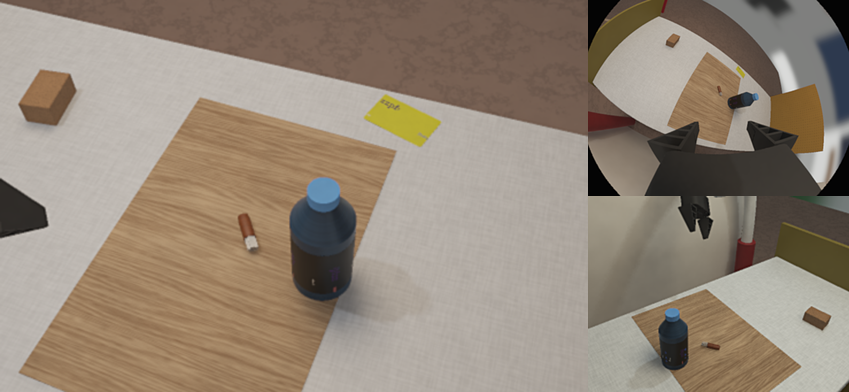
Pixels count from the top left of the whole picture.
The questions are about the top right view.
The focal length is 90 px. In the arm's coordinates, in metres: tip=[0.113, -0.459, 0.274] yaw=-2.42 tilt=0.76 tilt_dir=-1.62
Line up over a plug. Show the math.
Plug: at (719, 90)
Spot straight below the gripper: (685, 122)
Offset right in the picture ≈ 0.147 m
Offset up in the picture ≈ 0.146 m
Picture right, in the arm's axes = (cos(yaw), sin(yaw)) = (cos(-2.42), sin(-2.42)) = (-0.751, -0.661)
Picture up, in the arm's axes = (-sin(yaw), cos(yaw)) = (0.661, -0.751)
Move = offset right * picture right + offset up * picture up = 0.147 * (-0.751, -0.661) + 0.146 * (0.661, -0.751) = (-0.014, -0.207) m
Goal = tip + move = (0.113, -0.459) + (-0.014, -0.207) = (0.099, -0.666) m
Length of the move = sqrt((-0.014)^2 + (-0.207)^2) = 0.207 m
Already lined up (within 0.02 m)? 0.207 >= 0.02, so no
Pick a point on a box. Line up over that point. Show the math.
Box: at (672, 40)
Spot straight below the gripper: (685, 122)
Offset right in the picture ≈ -0.120 m
Offset up in the picture ≈ 0.332 m
Picture right, in the arm's axes = (cos(yaw), sin(yaw)) = (cos(-2.42), sin(-2.42)) = (-0.751, -0.661)
Picture up, in the arm's axes = (-sin(yaw), cos(yaw)) = (0.661, -0.751)
Move = offset right * picture right + offset up * picture up = -0.120 * (-0.751, -0.661) + 0.332 * (0.661, -0.751) = (0.310, -0.170) m
Goal = tip + move = (0.113, -0.459) + (0.310, -0.170) = (0.423, -0.629) m
Length of the move = sqrt(0.310^2 + (-0.170)^2) = 0.354 m
Already lined up (within 0.02 m)? 0.354 >= 0.02, so no
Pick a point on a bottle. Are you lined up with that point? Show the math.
Bottle: at (742, 100)
Spot straight below the gripper: (685, 122)
Offset right in the picture ≈ 0.203 m
Offset up in the picture ≈ 0.089 m
Picture right, in the arm's axes = (cos(yaw), sin(yaw)) = (cos(-2.42), sin(-2.42)) = (-0.751, -0.661)
Picture up, in the arm's axes = (-sin(yaw), cos(yaw)) = (0.661, -0.751)
Move = offset right * picture right + offset up * picture up = 0.203 * (-0.751, -0.661) + 0.089 * (0.661, -0.751) = (-0.094, -0.201) m
Goal = tip + move = (0.113, -0.459) + (-0.094, -0.201) = (0.019, -0.660) m
Length of the move = sqrt((-0.094)^2 + (-0.201)^2) = 0.222 m
Lined up (within 0.02 m)? 0.222 >= 0.02, so no
